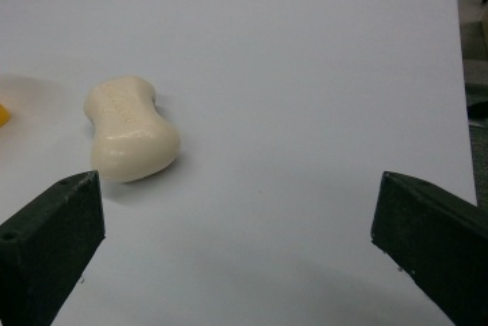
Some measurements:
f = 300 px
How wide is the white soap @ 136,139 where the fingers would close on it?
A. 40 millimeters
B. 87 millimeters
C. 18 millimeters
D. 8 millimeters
A
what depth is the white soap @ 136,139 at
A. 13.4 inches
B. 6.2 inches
B
